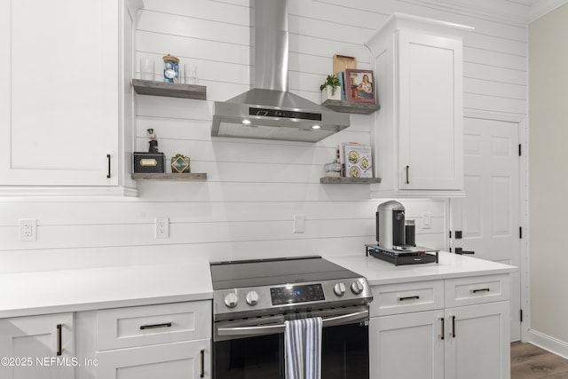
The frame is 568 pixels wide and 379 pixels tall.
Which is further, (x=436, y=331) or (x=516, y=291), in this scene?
(x=516, y=291)

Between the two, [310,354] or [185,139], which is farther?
[185,139]

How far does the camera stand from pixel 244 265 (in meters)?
2.08

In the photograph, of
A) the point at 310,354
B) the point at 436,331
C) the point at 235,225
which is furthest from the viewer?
the point at 235,225

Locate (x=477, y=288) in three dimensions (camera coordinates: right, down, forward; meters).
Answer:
(1.21, 0.62, 2.00)

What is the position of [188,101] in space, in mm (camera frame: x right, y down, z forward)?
(-645, -594, 2150)

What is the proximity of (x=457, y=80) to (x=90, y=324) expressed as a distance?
2726 millimetres

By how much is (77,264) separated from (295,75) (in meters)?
1.95

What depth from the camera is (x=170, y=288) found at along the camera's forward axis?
5.16 feet

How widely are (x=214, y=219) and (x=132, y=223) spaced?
517 mm

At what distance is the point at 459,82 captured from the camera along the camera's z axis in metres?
2.35

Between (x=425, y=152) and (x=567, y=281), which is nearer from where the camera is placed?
(x=425, y=152)

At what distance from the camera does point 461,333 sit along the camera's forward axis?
76.9 inches

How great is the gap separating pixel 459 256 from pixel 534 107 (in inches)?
67.8

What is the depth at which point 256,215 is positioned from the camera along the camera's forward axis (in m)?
2.29

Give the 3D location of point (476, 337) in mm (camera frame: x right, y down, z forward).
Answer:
(1202, 928, 1990)

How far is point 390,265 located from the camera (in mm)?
2135

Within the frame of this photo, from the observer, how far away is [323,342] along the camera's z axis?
164 cm

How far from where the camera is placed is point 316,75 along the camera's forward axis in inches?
96.2

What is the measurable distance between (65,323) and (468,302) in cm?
217

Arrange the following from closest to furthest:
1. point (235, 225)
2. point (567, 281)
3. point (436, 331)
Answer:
point (436, 331), point (235, 225), point (567, 281)

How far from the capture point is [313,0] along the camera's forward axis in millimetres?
2445

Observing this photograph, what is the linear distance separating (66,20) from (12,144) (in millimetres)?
664
